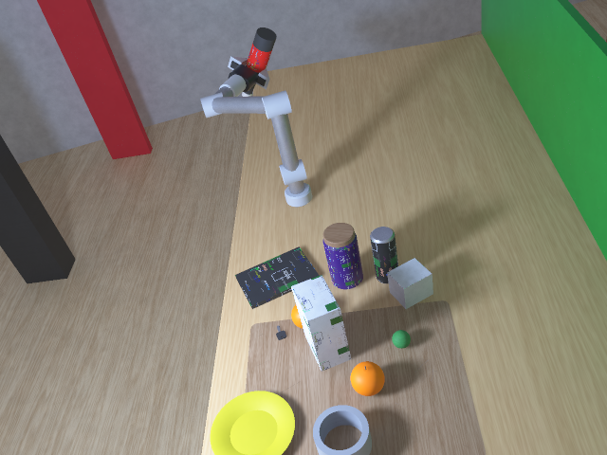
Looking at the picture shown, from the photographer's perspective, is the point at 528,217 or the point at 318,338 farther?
the point at 528,217

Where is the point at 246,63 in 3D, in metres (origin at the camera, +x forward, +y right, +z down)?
(1.790, -0.173, -0.493)

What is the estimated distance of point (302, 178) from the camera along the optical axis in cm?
156.9

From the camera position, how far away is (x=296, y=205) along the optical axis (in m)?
1.609

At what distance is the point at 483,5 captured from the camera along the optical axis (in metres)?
2.103

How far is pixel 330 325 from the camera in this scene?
1.125 m

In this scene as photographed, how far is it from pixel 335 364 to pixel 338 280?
20.9cm

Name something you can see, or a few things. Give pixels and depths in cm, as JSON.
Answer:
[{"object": "can", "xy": [383, 252], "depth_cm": 127.6}, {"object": "box", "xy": [410, 282], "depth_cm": 124.7}, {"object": "jar", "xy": [342, 255], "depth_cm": 127.8}, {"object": "bottle", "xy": [260, 52], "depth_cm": 171.7}]

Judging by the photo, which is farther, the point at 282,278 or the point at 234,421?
the point at 282,278

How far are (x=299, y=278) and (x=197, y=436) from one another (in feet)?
3.161

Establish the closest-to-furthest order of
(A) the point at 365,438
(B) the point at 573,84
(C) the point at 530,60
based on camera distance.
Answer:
(A) the point at 365,438 < (B) the point at 573,84 < (C) the point at 530,60

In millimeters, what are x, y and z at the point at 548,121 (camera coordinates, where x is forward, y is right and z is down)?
(1544, 637, -275)

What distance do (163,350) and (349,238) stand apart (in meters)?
1.378

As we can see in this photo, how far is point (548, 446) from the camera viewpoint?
1.000 m

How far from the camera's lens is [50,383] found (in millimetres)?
2359

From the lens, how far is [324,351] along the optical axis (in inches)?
45.82

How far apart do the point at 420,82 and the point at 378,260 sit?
36.53 inches

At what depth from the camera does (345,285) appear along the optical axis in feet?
4.396
